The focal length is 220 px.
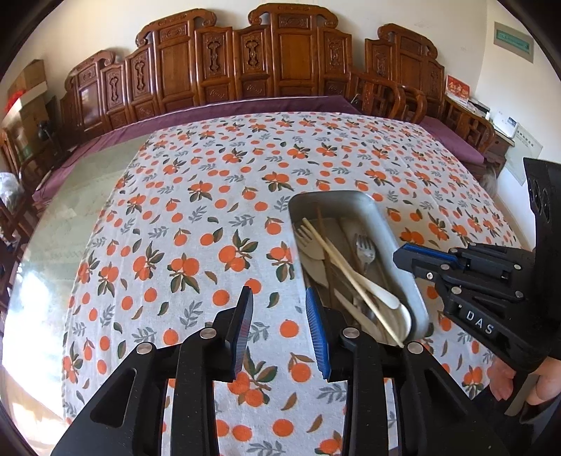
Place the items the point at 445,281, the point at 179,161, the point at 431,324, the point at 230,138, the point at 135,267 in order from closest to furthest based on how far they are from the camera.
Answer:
the point at 445,281, the point at 431,324, the point at 135,267, the point at 179,161, the point at 230,138

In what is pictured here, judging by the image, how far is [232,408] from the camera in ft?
0.546

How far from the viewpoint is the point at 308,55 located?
905 millimetres

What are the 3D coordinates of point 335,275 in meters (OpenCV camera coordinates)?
(0.064, 0.043, 0.244)

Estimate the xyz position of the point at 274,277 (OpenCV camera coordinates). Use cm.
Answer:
(-0.7, 4.7, 26.2)

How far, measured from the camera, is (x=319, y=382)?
18.5 centimetres

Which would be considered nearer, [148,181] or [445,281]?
[445,281]

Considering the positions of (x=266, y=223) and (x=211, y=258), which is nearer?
(x=211, y=258)

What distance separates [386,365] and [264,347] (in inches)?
6.77

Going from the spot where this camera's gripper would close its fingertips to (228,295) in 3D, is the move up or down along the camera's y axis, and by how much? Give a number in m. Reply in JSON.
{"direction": "down", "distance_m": 0.033}

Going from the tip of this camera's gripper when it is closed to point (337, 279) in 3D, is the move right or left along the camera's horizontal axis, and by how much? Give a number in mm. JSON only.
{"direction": "right", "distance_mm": 67}

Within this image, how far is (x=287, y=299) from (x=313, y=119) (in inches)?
21.26

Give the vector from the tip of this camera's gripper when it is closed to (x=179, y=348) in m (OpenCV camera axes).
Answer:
(-0.040, 0.009, -0.059)

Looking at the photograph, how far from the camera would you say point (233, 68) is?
921 mm

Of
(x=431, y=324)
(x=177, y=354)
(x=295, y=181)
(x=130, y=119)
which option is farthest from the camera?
(x=130, y=119)

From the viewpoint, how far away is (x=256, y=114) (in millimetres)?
589

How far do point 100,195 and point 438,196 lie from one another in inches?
30.21

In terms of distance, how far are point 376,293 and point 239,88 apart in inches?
49.65

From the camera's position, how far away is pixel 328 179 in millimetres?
382

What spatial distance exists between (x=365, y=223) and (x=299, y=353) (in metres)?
0.202

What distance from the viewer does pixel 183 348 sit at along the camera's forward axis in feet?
0.219

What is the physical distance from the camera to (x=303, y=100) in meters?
0.990

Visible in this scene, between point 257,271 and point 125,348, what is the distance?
205 millimetres

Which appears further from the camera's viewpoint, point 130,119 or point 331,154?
point 130,119

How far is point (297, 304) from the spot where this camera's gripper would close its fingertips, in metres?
0.119

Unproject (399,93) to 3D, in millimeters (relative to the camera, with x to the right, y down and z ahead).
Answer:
(473, -575, 613)

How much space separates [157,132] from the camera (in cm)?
55.7
